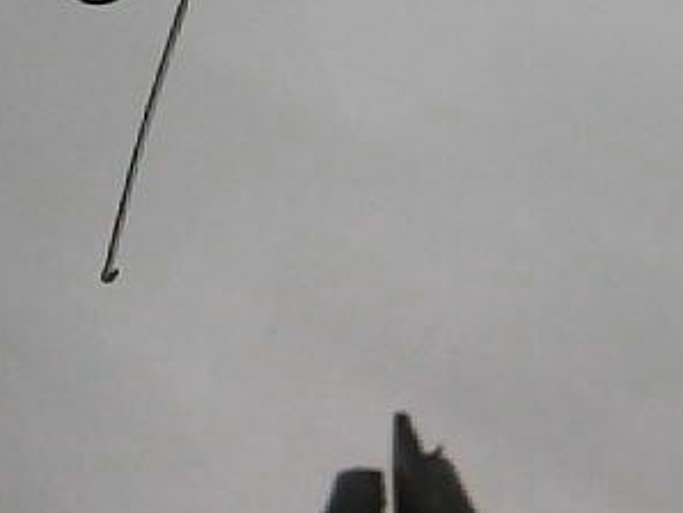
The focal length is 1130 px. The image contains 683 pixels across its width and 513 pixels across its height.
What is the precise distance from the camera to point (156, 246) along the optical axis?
1.334 ft

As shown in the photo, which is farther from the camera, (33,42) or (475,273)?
(33,42)

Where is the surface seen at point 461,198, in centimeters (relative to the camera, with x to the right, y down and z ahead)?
(3.8, -1.8, 35.1)

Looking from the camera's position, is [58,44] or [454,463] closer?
[454,463]

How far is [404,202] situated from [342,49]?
0.054 metres

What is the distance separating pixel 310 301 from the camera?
1.249 feet

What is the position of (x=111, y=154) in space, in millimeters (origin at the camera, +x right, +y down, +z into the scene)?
(-83, -37, 411)

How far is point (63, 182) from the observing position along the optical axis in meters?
0.422

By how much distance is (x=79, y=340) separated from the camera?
1.400 feet

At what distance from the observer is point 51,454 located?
1.440 ft

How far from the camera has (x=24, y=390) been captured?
441mm

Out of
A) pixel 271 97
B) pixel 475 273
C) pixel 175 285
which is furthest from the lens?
pixel 175 285

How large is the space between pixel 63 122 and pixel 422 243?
5.83 inches

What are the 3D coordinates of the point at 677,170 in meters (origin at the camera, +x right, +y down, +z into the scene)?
(0.096, -0.025, 0.320)

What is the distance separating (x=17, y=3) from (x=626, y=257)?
0.242 meters

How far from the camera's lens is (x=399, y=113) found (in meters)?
0.359

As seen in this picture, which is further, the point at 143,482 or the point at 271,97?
the point at 143,482

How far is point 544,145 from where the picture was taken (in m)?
0.337

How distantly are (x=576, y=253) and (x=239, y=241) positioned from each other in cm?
11.9

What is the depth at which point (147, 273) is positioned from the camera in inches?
16.13

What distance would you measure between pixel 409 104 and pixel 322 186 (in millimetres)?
42

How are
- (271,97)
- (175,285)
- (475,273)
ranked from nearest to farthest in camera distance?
(475,273) → (271,97) → (175,285)

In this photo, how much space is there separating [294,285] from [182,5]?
104 mm
